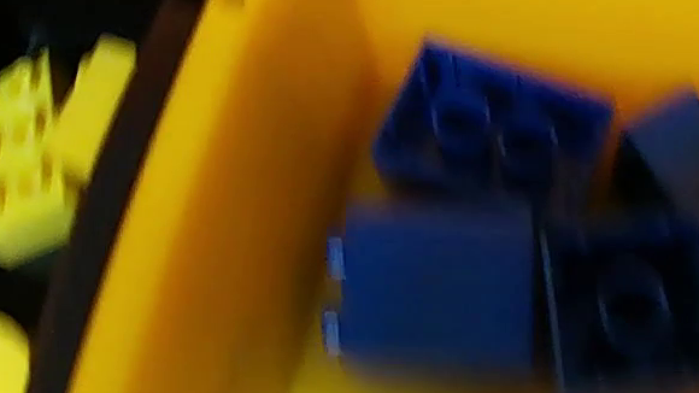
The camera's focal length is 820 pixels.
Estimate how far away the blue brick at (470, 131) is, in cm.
18.5
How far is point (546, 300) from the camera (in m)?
0.15
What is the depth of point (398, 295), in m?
0.16
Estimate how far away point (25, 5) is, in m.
0.20
